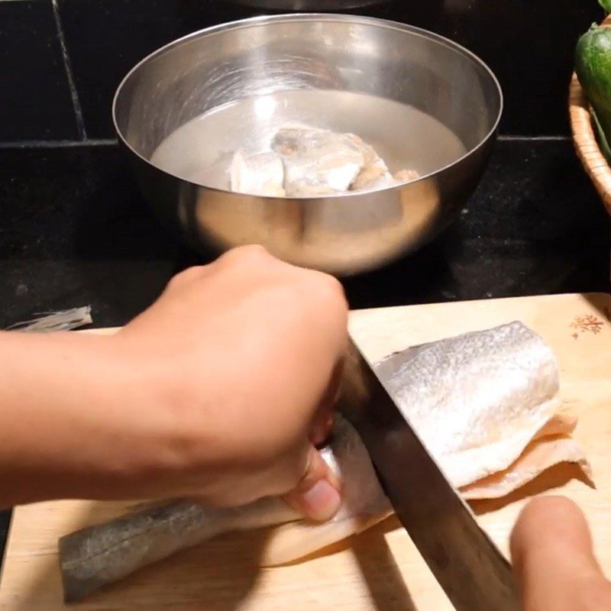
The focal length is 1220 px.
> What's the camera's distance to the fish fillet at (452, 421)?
63.2 cm
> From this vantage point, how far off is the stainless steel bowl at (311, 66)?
84.1 cm
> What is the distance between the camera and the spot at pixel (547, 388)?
64.7 cm
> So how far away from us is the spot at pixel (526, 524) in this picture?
51.9 cm
